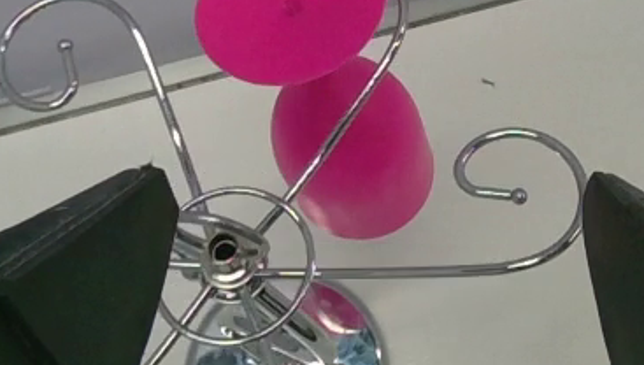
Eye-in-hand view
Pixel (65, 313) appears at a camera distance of 4.3 in.
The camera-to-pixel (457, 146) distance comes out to 24.9 in.
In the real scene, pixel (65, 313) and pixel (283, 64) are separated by 7.0 in, point to point.
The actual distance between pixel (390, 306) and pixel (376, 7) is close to 14.0 in.
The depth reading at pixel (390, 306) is 23.2 in.
